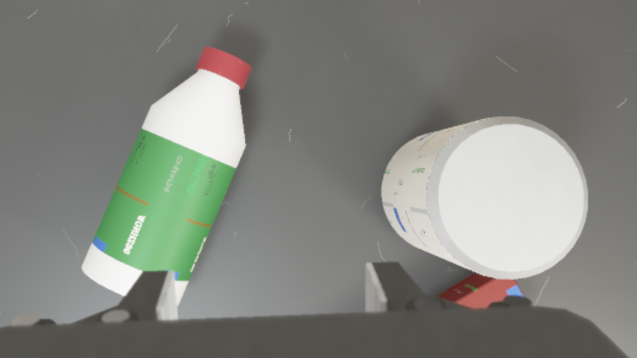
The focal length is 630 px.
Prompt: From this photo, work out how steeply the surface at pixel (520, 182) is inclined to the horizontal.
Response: 0 deg.

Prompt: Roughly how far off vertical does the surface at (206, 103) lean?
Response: 60 deg.

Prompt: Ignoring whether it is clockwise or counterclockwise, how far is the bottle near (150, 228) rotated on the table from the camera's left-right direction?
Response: 67 deg.

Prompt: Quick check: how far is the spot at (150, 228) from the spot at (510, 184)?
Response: 7.0 inches.

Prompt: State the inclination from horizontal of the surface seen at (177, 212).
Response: 21 deg.

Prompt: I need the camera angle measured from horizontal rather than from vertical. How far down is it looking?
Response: 84 deg.

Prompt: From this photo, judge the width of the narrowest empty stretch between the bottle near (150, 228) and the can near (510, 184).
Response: 3.4 inches.

